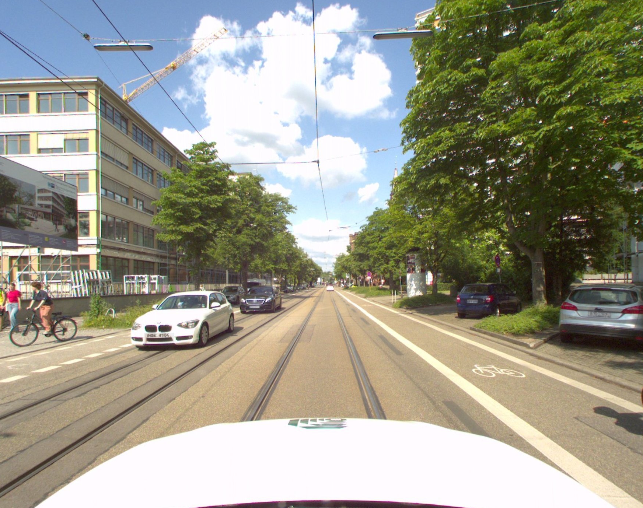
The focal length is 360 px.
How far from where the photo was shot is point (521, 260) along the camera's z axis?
20749 mm

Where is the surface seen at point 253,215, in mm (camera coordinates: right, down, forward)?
(-6624, -3640, 34874)

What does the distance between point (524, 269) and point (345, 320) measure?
1231 centimetres

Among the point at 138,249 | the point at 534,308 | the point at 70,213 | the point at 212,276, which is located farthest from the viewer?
the point at 212,276

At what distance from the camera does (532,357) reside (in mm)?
7397

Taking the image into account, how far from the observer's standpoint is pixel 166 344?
8.84 metres

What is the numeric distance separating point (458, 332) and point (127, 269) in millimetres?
38063

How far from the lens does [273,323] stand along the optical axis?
1402 cm

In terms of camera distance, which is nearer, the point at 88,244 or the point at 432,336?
the point at 432,336

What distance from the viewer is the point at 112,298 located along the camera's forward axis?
2093 centimetres

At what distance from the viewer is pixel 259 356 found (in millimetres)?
7409

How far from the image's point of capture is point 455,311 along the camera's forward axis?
61.3 feet

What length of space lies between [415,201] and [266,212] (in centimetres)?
2216

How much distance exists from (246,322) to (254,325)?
1.77 m

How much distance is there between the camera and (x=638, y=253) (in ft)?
78.1

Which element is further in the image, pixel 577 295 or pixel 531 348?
pixel 577 295

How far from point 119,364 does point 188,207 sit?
1636 centimetres

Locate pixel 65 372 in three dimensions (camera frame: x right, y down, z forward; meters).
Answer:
(-4.70, 2.16, 6.28)

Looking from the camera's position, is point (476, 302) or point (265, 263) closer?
point (476, 302)

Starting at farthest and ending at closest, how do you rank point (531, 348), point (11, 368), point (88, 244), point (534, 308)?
1. point (88, 244)
2. point (534, 308)
3. point (531, 348)
4. point (11, 368)

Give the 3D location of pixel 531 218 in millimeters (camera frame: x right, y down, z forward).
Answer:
(7026, -1137, 12299)

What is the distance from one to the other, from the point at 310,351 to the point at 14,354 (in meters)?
7.58

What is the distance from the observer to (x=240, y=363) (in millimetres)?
6924
